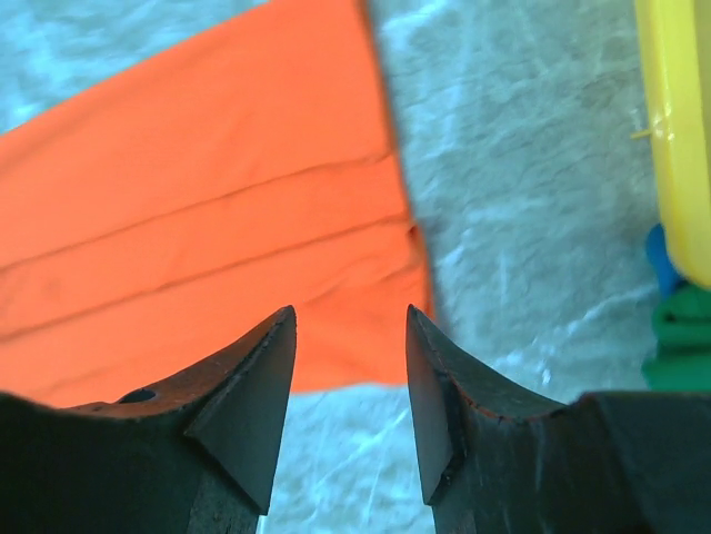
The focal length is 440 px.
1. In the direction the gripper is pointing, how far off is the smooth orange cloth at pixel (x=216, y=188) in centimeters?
Something like 12.6 centimeters.
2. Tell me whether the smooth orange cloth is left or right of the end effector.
Going by the photo, left.
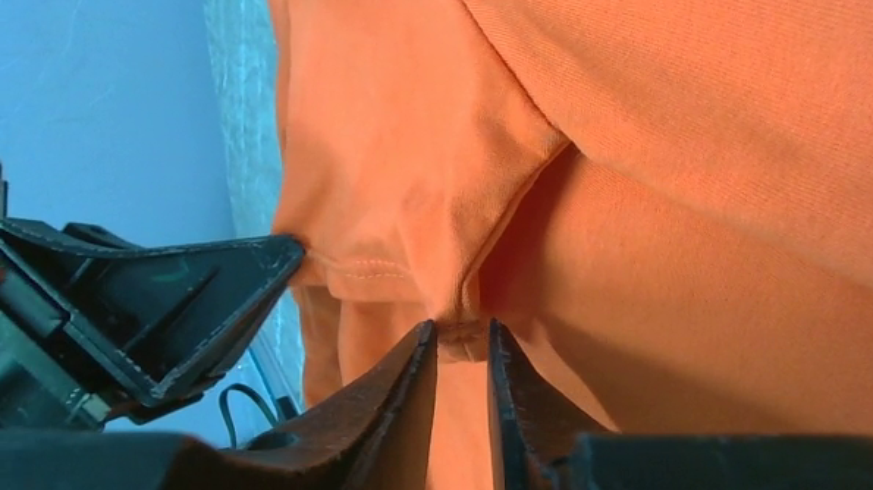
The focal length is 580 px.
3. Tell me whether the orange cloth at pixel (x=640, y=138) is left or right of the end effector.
Going by the photo, right.
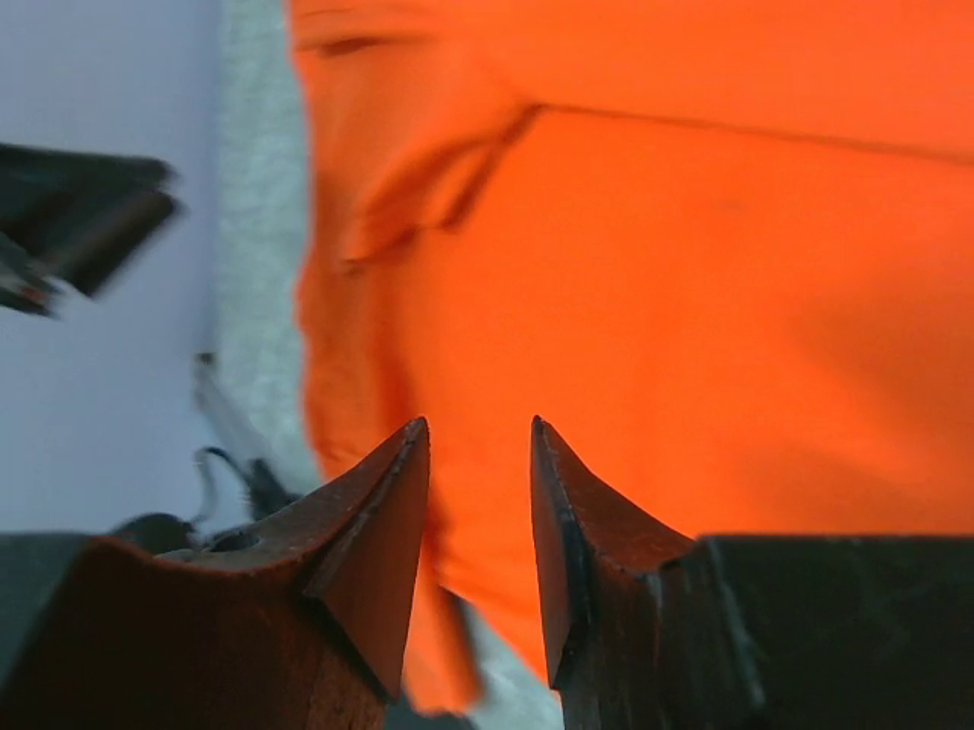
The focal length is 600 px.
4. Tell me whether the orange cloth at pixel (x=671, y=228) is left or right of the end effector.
Going by the photo, right.
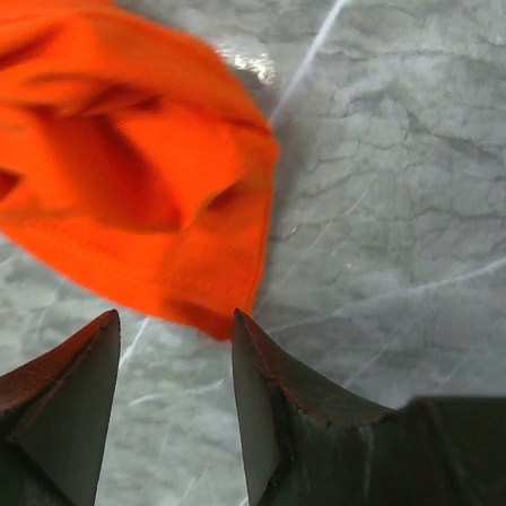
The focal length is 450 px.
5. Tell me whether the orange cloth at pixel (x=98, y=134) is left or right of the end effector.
Going by the photo, left.
